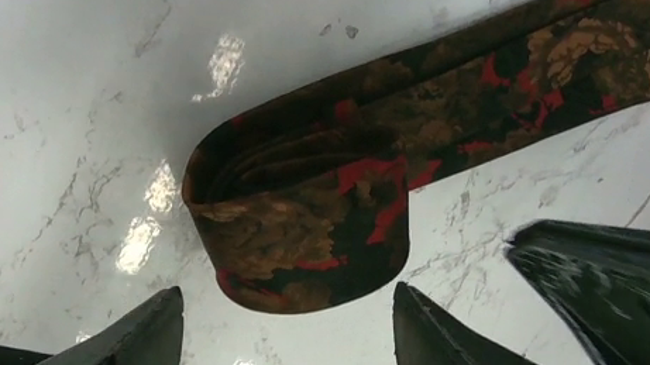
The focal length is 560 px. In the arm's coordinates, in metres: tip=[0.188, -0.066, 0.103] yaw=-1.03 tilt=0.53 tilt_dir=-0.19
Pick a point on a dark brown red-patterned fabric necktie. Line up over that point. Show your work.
Dark brown red-patterned fabric necktie: at (295, 188)
Going straight down, the gripper lands at: (237, 225)
Offset right in the image ≈ 0.020 m
Offset up in the image ≈ 0.012 m
Image right, in the arm's axes = (cos(yaw), sin(yaw)) = (cos(-1.03), sin(-1.03)) = (0.515, -0.857)
Image up, in the arm's axes = (-sin(yaw), cos(yaw)) = (0.857, 0.515)
Move = offset right * image right + offset up * image up = 0.020 * (0.515, -0.857) + 0.012 * (0.857, 0.515) = (0.021, -0.011) m
Goal = tip + move = (0.188, -0.066) + (0.021, -0.011) = (0.209, -0.077) m
Distance to move = sqrt(0.021^2 + (-0.011)^2) = 0.024 m
Already lined up (within 0.02 m)? 0.024 >= 0.02, so no
